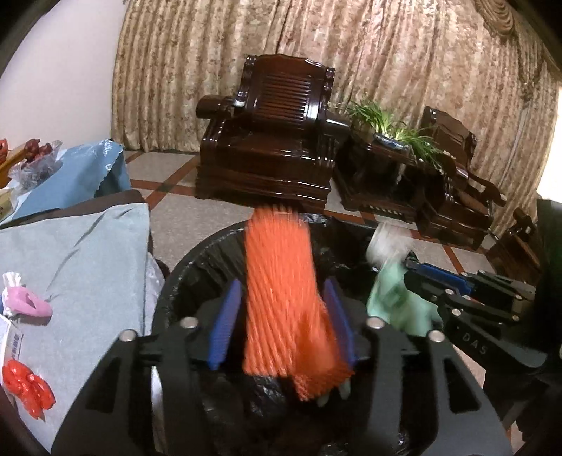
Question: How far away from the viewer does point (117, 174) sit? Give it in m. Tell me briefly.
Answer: Roughly 0.76 m.

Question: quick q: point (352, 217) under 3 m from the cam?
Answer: Yes

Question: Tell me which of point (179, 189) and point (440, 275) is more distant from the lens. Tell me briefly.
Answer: Point (179, 189) is further.

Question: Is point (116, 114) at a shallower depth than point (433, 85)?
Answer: No

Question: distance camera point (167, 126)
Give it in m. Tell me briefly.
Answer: It's roughly 1.73 m from the lens.

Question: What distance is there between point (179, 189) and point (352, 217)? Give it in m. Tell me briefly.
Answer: Roughly 1.18 m in a straight line.

